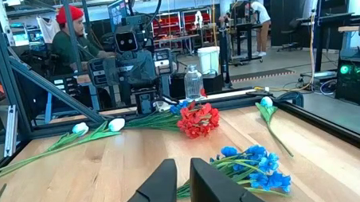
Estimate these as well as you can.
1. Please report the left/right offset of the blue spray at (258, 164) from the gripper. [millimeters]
147 to the right
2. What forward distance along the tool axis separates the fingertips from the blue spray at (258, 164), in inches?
9.9
